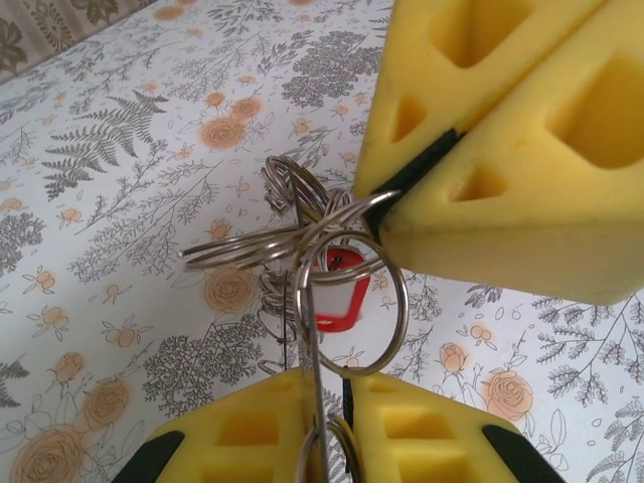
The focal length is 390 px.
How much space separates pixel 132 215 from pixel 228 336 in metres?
0.144

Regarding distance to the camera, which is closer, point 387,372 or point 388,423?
point 388,423

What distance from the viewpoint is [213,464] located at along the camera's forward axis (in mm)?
58

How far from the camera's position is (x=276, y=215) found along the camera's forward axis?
0.327 m

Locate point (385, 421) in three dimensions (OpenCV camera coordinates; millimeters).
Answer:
(11, 32, 70)

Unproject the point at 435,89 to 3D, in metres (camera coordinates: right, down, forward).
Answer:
(0.014, -0.020, 0.050)

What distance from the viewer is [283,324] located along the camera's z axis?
0.254 m

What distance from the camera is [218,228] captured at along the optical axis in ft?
1.049

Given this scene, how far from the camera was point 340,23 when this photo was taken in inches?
19.53

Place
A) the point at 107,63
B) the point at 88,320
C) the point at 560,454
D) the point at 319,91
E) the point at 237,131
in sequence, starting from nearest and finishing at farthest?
the point at 560,454, the point at 88,320, the point at 237,131, the point at 319,91, the point at 107,63

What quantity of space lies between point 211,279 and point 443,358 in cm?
17.3

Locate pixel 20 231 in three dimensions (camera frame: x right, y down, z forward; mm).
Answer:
(-253, -8, 322)

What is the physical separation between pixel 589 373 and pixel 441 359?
0.306 ft

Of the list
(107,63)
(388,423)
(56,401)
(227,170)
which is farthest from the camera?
(107,63)

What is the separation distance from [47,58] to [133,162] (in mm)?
241

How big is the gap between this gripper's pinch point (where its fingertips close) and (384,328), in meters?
0.181

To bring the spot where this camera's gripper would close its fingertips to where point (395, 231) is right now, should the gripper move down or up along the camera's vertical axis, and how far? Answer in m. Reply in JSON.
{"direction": "up", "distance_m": 0.036}

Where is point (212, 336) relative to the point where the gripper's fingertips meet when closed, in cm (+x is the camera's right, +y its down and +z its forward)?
(-7.9, 3.0, 17.4)

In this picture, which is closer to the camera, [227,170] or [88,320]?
[88,320]

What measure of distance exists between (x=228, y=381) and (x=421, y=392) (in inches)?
7.94

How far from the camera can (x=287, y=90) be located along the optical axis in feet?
1.379

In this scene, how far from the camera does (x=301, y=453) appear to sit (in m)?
0.057

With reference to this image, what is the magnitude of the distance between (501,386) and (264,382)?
213 mm

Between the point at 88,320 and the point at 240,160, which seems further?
the point at 240,160

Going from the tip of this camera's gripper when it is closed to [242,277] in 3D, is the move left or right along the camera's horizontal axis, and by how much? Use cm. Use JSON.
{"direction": "left", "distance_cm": 6.4}

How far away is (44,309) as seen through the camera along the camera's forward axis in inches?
11.13

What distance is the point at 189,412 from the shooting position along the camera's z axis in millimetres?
241
